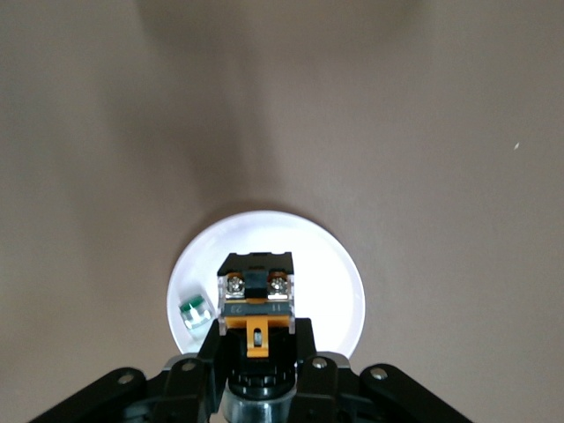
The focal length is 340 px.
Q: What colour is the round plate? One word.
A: White
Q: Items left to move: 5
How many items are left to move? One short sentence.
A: There are 5 items left to move.
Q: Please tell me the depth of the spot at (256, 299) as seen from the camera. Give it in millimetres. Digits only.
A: 119
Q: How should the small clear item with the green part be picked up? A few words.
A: Gently, with a light grip
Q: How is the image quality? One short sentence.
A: The image is a bit soft, with a blurry shadow across the surface.
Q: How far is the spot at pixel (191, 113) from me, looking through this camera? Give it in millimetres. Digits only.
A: 307
